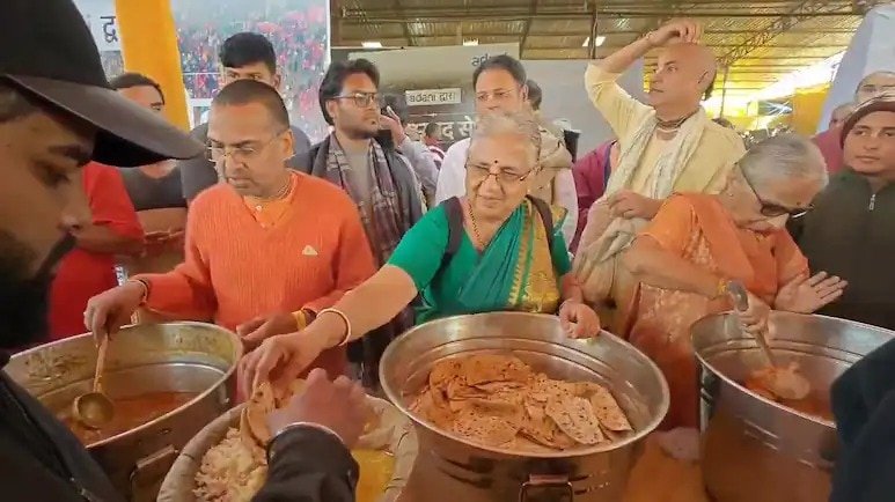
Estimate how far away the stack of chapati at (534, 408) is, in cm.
108.3
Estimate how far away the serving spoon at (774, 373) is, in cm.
117.2
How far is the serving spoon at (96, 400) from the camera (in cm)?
104.4
